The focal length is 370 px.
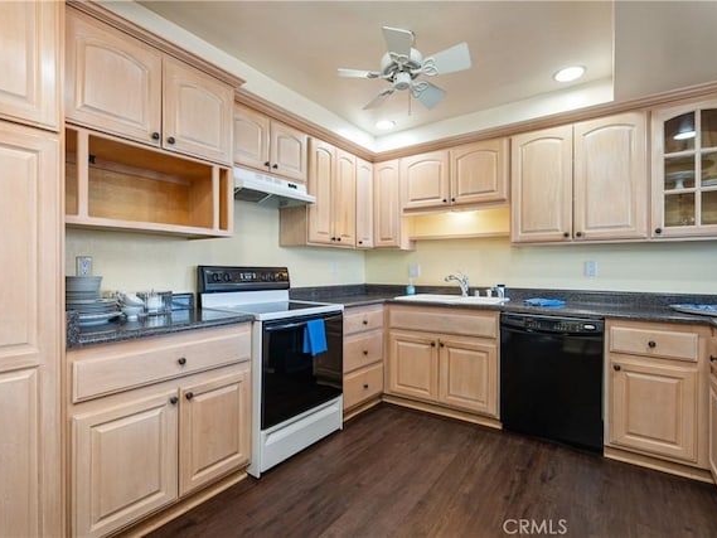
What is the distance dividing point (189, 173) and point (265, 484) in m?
1.83

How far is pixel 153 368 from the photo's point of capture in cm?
161

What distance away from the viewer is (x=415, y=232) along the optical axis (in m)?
3.73

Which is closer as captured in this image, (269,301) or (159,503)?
(159,503)

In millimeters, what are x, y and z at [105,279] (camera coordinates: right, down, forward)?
(-1363, 54, 1970)

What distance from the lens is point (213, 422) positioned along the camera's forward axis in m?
1.86

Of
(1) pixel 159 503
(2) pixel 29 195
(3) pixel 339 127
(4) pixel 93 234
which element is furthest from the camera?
(3) pixel 339 127

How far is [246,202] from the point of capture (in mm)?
2773

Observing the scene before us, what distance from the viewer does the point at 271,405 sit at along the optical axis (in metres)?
2.09

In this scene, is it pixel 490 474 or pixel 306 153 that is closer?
pixel 490 474

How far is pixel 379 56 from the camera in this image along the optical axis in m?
2.50

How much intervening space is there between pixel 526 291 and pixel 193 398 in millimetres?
2670

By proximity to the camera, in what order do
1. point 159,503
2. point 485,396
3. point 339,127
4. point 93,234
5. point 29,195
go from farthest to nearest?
point 339,127, point 485,396, point 93,234, point 159,503, point 29,195

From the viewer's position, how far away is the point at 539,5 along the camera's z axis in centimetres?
202

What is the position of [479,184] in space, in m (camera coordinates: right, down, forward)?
(1.00, -0.70, 3.12)

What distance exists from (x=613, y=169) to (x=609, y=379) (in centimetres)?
140

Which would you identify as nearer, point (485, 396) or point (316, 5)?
point (316, 5)

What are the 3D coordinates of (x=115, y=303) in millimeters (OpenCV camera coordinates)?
(-1229, 172, 1852)

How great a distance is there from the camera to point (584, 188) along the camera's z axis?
8.90 ft

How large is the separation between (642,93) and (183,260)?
311 cm

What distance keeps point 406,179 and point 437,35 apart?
4.48 ft

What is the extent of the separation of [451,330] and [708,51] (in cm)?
213

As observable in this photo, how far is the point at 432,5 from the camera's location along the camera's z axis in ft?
6.62
